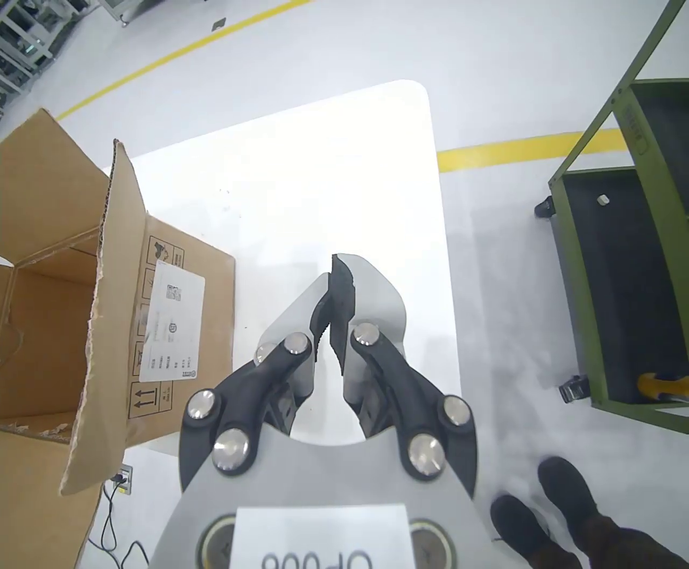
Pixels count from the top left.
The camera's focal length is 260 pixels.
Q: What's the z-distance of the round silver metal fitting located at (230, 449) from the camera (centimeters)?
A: Approximately 5.6 centimeters.
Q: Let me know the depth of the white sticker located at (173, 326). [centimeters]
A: Approximately 29.4 centimeters.
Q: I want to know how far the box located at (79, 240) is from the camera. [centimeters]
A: Approximately 32.1 centimeters.
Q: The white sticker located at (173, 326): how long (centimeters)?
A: Approximately 12.7 centimeters.
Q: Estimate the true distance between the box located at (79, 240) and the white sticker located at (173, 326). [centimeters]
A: Approximately 17.9 centimeters.
